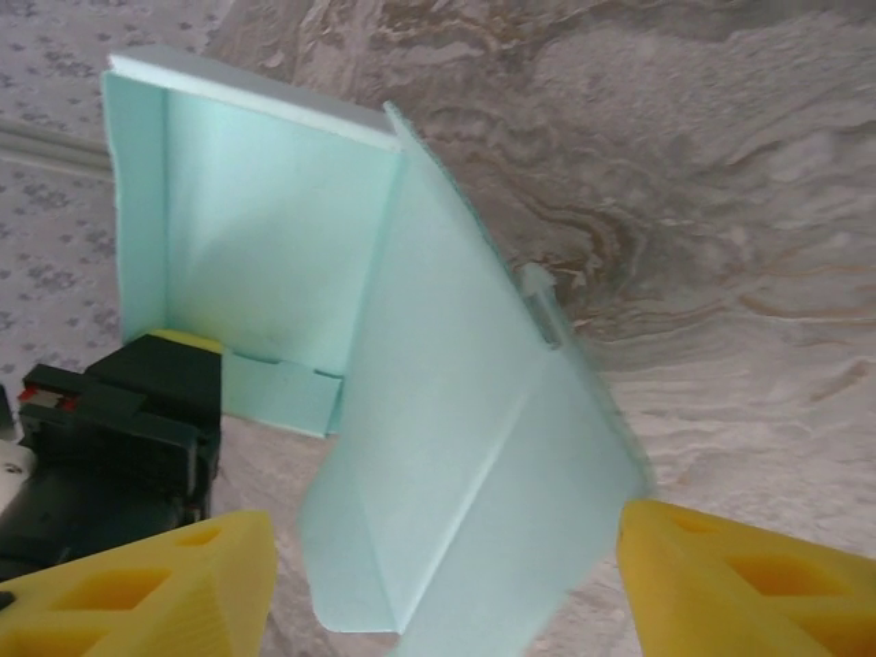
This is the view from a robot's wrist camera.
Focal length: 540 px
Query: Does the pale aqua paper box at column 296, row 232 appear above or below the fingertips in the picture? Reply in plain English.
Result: The pale aqua paper box at column 296, row 232 appears above the fingertips in the picture.
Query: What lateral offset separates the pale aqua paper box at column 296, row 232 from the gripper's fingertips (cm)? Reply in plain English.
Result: The lateral shift required before the jaws line up with the pale aqua paper box at column 296, row 232 is 6.3 cm left.
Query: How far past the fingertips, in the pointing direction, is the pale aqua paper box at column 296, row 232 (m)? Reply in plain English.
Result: In the gripper's forward direction, the gap from the tips to the pale aqua paper box at column 296, row 232 measures 0.159 m.
